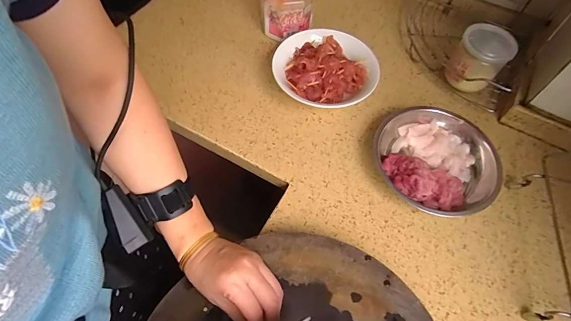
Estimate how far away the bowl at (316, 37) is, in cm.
61.8
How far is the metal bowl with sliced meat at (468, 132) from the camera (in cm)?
55.0
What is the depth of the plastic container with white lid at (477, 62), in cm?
61.8
